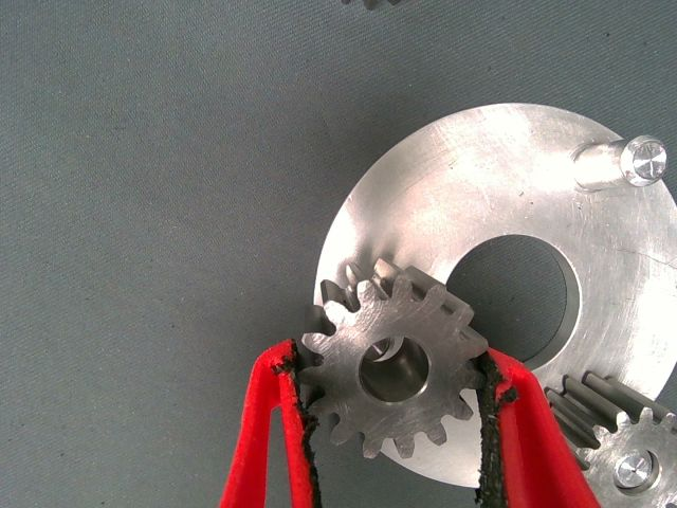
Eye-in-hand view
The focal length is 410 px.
please estimate depth for point <172, 377>
1. 10 centimeters 2. 14 centimeters
2.

Point <453, 392> is how far from the camera?
1. 14 centimeters 2. 9 centimeters
2.

Looking at this photo, what's the depth of point <80, 438>?
1. 14 centimeters 2. 49 centimeters 3. 26 centimeters 4. 8 centimeters
1.

Depth of point <560, 264> from the viewer?
1. 14 centimeters 2. 23 centimeters 3. 9 centimeters
1.

